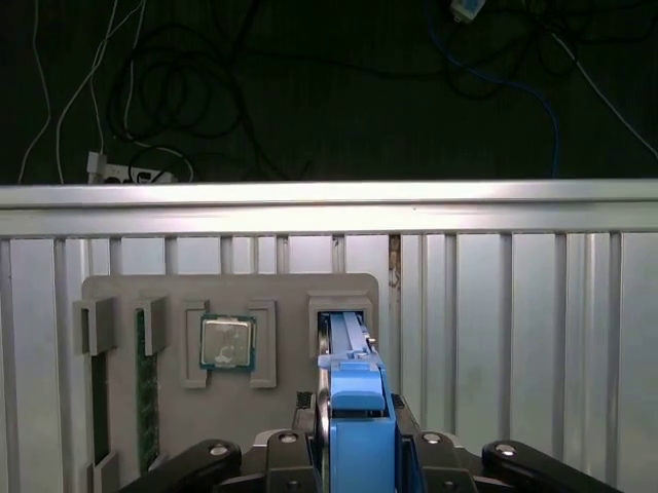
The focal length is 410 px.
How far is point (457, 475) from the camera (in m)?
0.092
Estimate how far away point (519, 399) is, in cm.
29.6
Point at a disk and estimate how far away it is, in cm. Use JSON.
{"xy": [355, 417], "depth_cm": 12.9}
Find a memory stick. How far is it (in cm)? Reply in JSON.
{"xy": [146, 379], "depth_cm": 26.9}
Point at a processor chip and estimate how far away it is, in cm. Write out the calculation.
Position in the image: (225, 342)
Opposite edges: (199, 341), (253, 343)
Span in the image = sqrt((253 - 199)**2 + (343 - 341)**2) = 54 px
Actual span ~ 3.6 cm
Distance = focal length * actual span / span in the image = 410 * 3.6 / 54 = 27.3 cm
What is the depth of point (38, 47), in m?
1.120
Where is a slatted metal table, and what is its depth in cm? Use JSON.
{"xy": [515, 308], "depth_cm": 29.4}
